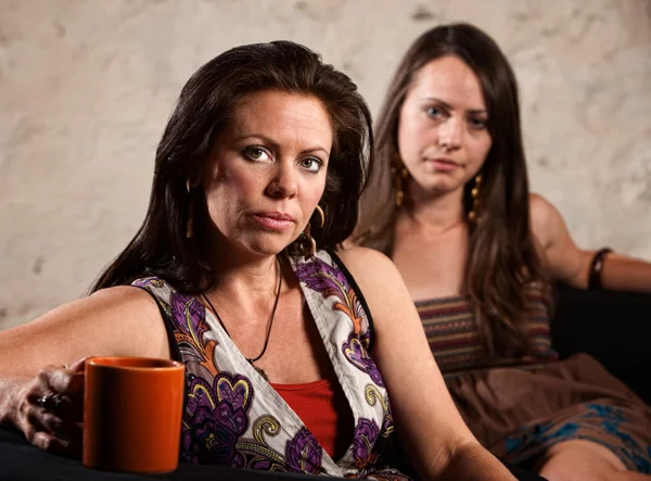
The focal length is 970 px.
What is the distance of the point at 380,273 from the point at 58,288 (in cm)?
222

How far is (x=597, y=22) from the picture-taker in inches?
154

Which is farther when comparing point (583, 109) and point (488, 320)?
point (583, 109)

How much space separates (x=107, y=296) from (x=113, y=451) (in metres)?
0.54

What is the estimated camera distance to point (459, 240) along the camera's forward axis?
2830 mm

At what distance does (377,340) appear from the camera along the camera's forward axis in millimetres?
1773

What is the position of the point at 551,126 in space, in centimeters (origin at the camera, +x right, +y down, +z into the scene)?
(91, -46, 391)

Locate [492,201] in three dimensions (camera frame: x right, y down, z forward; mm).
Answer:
(483, -113, 2824)

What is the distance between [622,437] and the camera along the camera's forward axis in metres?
2.33

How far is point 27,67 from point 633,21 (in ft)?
7.87

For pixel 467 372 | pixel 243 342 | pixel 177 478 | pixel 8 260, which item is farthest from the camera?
pixel 8 260

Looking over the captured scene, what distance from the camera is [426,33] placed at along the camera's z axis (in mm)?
2889

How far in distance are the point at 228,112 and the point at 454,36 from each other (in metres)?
1.39

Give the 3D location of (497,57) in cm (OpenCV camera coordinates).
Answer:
(49, -53, 280)

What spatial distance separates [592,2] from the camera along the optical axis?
3.93 m

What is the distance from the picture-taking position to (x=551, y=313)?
9.66ft

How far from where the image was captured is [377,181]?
2.80 metres

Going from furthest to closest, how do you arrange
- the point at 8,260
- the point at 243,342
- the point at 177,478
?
the point at 8,260 → the point at 243,342 → the point at 177,478

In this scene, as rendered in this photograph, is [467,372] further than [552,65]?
No

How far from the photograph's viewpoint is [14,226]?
146 inches

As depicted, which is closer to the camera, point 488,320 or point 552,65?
point 488,320

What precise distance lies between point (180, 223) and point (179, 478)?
0.70 metres

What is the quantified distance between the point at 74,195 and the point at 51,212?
0.35 feet
